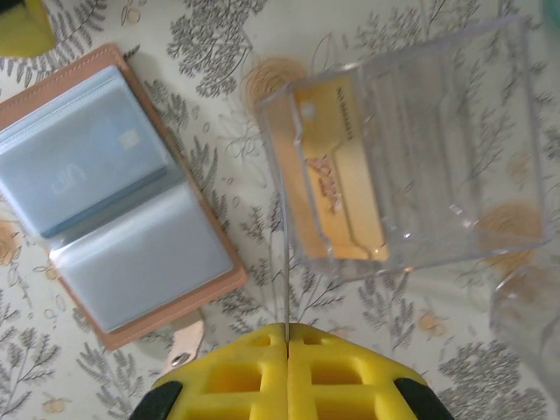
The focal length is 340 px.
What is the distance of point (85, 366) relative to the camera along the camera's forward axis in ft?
0.757

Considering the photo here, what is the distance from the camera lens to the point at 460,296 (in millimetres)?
230

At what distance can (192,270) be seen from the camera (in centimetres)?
20.9

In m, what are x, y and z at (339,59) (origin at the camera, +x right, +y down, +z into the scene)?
(0.033, -0.087, 0.198)

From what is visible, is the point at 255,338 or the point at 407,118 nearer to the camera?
the point at 255,338

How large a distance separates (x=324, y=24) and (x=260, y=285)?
0.535ft

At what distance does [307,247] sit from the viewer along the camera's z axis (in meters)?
0.209

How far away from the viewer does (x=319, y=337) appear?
8.0cm

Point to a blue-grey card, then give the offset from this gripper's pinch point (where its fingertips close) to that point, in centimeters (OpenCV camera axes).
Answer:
(83,171), offset (-11.5, -5.8, 10.1)

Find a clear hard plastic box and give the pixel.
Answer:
(420, 149)

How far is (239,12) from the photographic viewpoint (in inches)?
7.54

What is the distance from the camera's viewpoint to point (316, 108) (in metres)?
0.171

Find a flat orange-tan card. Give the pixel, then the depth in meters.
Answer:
(341, 175), 0.175 meters

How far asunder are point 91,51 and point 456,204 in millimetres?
238

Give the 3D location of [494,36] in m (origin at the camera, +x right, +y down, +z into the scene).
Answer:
(0.125, -0.102, 0.199)

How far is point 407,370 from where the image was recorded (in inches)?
2.58

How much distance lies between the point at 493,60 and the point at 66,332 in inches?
12.58

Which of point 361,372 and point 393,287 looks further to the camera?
point 393,287

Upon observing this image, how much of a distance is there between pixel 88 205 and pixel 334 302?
164 millimetres
